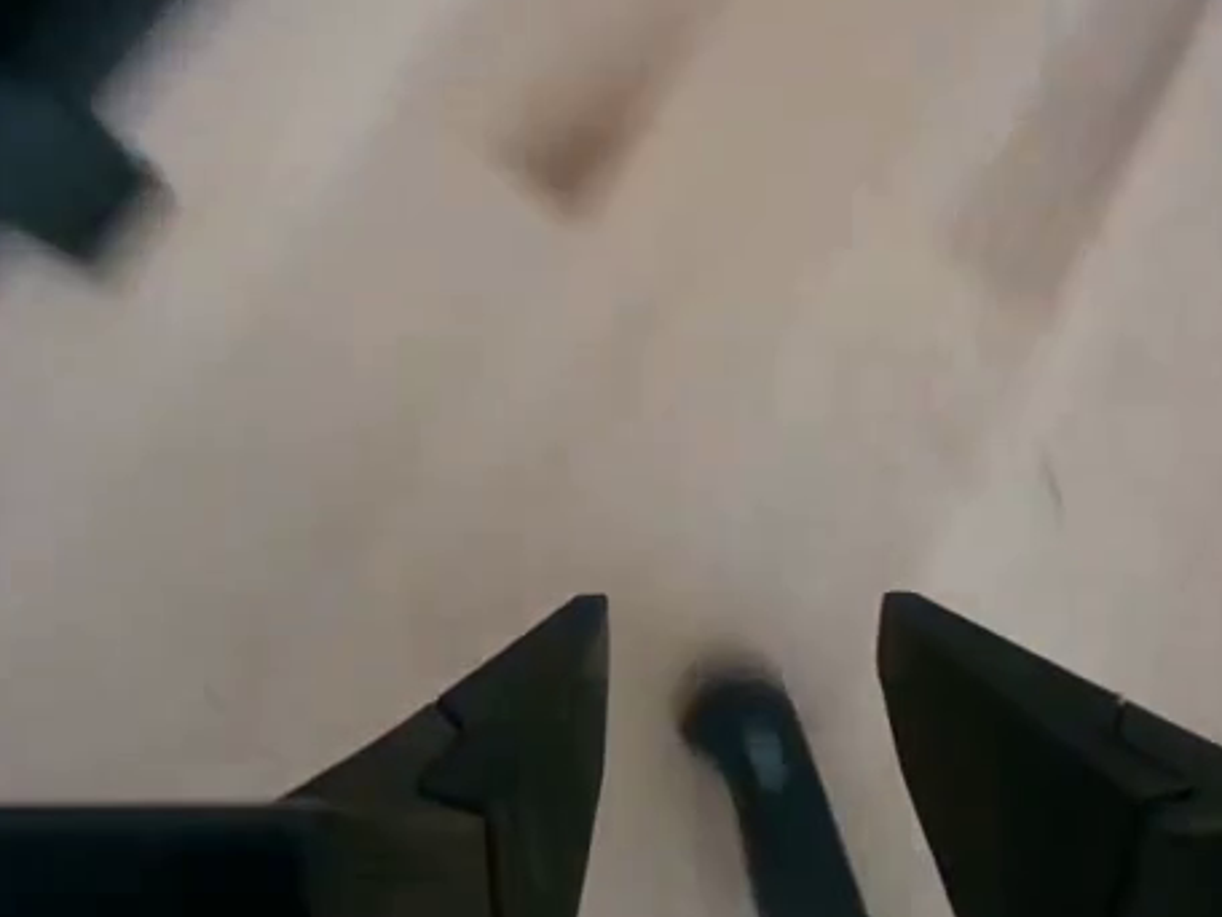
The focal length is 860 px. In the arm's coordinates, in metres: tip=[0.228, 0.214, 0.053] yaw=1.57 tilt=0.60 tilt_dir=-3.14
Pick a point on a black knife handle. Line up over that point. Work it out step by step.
Black knife handle: pixel (767, 781)
Where the gripper would land: (715, 643)
Error right in the picture ≈ 0.008 m
Error up in the picture ≈ -0.024 m
Picture right, in the arm's axes = (cos(yaw), sin(yaw)) = (cos(1.57), sin(1.57)) = (0.001, 1.000)
Picture up, in the arm's axes = (-sin(yaw), cos(yaw)) = (-1.000, 0.001)
Move = error right × picture right + error up × picture up = 0.008 × (0.001, 1.000) + (-0.024) × (-1.000, 0.001) = (0.024, 0.008) m
Goal = tip + move = (0.228, 0.214) + (0.024, 0.008) = (0.252, 0.222) m
Distance to move = √(0.024² + 0.008²) = 0.025 m
Lined up already (within 0.02 m)? 0.025 ≥ 0.02, so no
